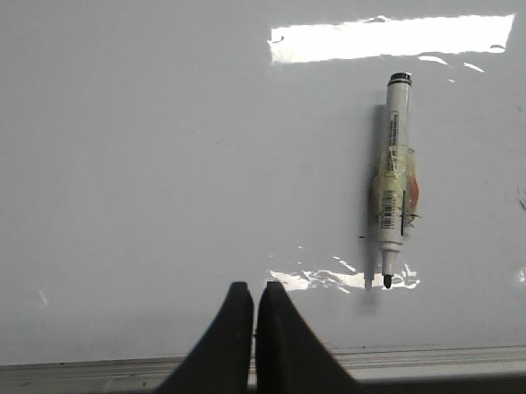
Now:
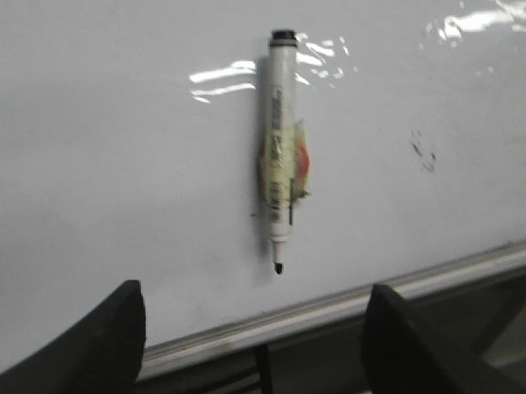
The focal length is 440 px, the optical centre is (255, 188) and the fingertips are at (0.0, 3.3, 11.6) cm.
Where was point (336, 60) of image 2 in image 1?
[442, 117]
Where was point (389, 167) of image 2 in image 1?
[497, 219]
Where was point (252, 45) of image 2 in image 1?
[370, 96]
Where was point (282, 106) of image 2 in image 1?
[398, 126]
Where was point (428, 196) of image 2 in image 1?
out of view
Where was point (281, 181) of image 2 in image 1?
[395, 190]
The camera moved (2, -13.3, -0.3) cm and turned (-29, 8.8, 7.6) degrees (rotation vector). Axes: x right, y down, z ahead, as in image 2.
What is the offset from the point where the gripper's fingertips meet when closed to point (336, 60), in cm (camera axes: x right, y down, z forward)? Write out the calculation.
Match in image 1: (442, 117)
Lens distortion: small
With the camera's turn undone = (442, 117) rotated by (29, -8.8, -7.6) degrees = (373, -172)
Shift in y = -172 - 60 = -232 px
Pixels from centre = -172 - 188 = -360 px
Depth = (focal length × move down - pixels from centre × move ahead) / shift = (440 × (-13.3) - (-360) × (-0.3)) / (-232) = (-5852 - 108) / (-232) = -5960 / (-232) = 25.7 cm
Right of the camera = (x - centre x) × depth / focal length = (336 - 255) × 25.7 / 440 = 4.7 cm
Down from the camera = (y - centre y) × depth / focal length = (60 - 188) × 25.7 / 440 = -7.5 cm
Offset = (right, down, depth) - fingertips = (4.7, -7.5, 25.7) - (0.0, 3.3, 11.6) = (4.7, -10.8, 14.1) cm
Is that point where the fingertips would close? no
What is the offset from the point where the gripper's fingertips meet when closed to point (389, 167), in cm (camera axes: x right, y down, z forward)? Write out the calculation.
Match in image 1: (497, 219)
Lens distortion: small
With the camera's turn undone = (497, 219) rotated by (29, -8.8, -7.6) degrees = (423, -41)
Shift in y = -41 - 167 = -208 px
Pixels from centre = -41 - 188 = -229 px
Depth = (focal length × move down - pixels from centre × move ahead) / shift = (440 × (-13.3) - (-229) × (-0.3)) / (-208) = (-5852 - 68.7) / (-208) = -5920.7 / (-208) = 28.5 cm
Right of the camera = (x - centre x) × depth / focal length = (389 - 255) × 28.5 / 440 = 8.7 cm
Down from the camera = (y - centre y) × depth / focal length = (167 - 188) × 28.5 / 440 = -1.4 cm
Offset = (right, down, depth) - fingertips = (8.7, -1.4, 28.5) - (0.0, 3.3, 11.6) = (8.7, -4.7, 16.9) cm
Is that point where the fingertips would close? no
